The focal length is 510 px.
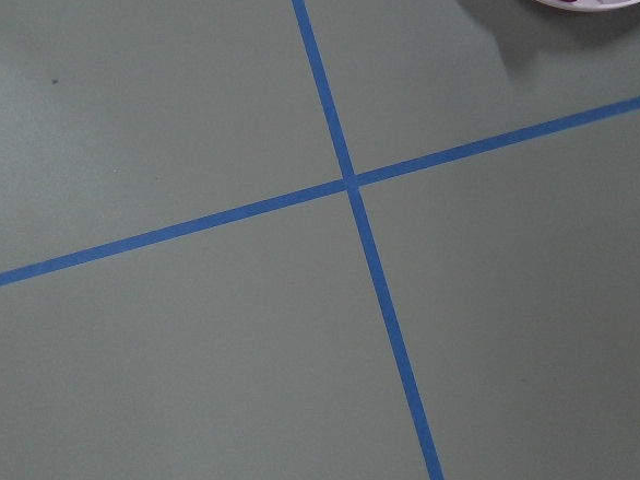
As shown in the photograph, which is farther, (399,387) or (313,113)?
(313,113)

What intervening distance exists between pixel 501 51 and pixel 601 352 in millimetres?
252

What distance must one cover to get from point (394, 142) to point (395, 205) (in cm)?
5.2

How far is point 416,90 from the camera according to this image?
41.5cm

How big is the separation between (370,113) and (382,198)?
0.072 meters

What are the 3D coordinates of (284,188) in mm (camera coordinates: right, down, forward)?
(-29, -42, 410)

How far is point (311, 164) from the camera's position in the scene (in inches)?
16.21

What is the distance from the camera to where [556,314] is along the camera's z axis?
1.270 feet

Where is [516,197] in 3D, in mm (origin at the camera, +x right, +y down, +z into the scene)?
(156, -34, 400)

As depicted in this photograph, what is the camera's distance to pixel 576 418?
37.7 cm

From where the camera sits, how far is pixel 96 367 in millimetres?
401

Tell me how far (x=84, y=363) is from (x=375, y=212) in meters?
0.257

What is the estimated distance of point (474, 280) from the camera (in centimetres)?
39.3

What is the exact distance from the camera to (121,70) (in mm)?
430

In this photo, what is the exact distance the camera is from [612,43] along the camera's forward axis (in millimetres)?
411

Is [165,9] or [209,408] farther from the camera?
[165,9]

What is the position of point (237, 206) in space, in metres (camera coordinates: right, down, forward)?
(-0.066, -0.027, 0.410)

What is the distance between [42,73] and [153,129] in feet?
0.363

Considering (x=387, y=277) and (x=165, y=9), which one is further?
(x=165, y=9)

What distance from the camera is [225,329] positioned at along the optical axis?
1.310ft

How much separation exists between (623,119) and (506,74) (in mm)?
100
